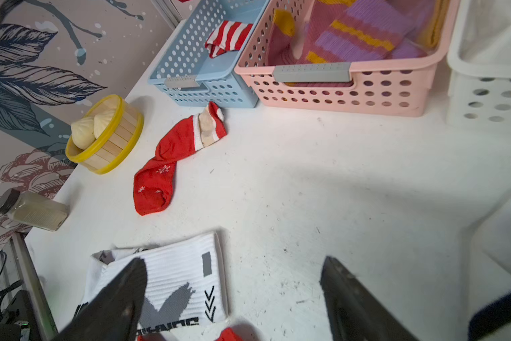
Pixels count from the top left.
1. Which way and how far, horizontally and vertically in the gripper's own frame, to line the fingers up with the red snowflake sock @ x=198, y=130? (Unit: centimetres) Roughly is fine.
6 left, 7 down
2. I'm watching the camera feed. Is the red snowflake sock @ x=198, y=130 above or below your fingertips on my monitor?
above
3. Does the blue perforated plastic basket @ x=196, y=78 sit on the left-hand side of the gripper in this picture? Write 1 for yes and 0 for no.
1
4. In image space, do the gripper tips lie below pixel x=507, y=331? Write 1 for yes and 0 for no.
0
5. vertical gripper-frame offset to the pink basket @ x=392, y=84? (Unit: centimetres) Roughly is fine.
4 up
